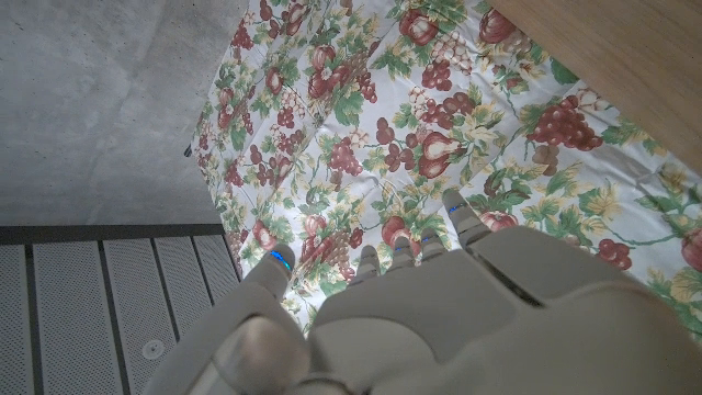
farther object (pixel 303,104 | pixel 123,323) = pixel 123,323
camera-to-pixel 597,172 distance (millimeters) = 352
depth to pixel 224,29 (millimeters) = 793
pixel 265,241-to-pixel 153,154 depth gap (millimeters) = 304
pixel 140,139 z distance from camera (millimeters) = 937
